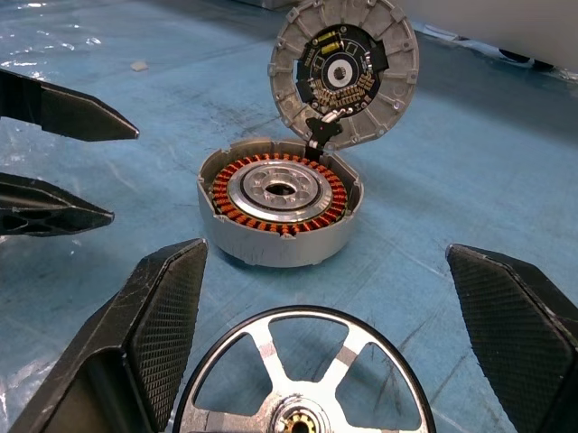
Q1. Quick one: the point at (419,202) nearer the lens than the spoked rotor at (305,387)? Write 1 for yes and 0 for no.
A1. 0

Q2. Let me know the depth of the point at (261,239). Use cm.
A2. Maybe 17.5 centimetres.

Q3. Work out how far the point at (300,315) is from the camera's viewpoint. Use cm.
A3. About 13.6 centimetres.

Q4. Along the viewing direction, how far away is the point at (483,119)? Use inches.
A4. It's roughly 14.6 inches from the lens.

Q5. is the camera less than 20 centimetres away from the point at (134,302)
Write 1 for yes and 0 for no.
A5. 1

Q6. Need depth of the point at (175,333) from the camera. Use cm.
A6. Roughly 7.8 centimetres from the viewpoint.

